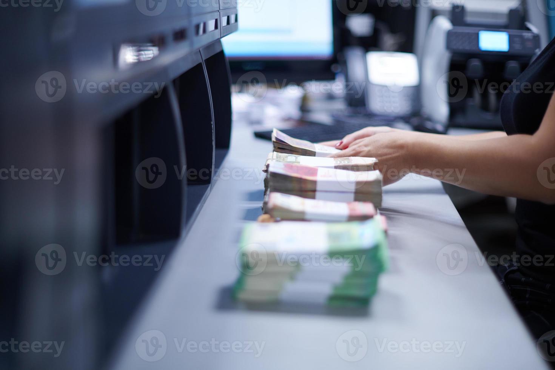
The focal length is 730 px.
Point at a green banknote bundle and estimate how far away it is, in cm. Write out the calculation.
Position in the image: (311, 263)
Edge pixels: (240, 267), (387, 257)
Apparent span = sqrt((387 - 240)^2 + (267 - 257)^2) = 147 px
True span ≈ 13.8 cm
Depth = focal length * true span / apparent span = 730 * 13.8 / 147 = 68.5 cm
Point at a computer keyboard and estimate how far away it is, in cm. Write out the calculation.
Position in the image: (326, 130)
Edge pixels: (255, 136), (392, 122)
Apparent span = sqrt((392 - 255)^2 + (136 - 122)^2) = 138 px
True span ≈ 22.0 cm
Depth = focal length * true span / apparent span = 730 * 22.0 / 138 = 116.4 cm
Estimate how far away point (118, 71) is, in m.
0.59
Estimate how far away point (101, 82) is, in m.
0.57
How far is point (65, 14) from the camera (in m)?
0.55
